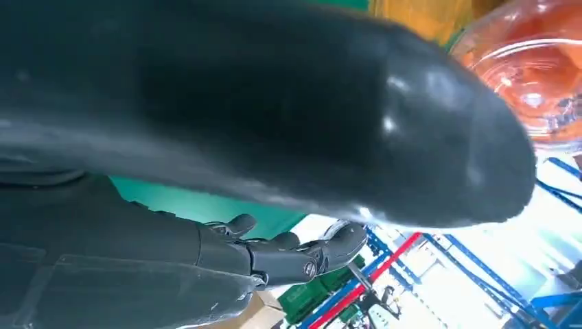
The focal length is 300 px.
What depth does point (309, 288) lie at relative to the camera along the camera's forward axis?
2.268 meters

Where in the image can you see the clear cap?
(528, 76)

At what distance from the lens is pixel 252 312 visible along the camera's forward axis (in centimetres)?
72.0
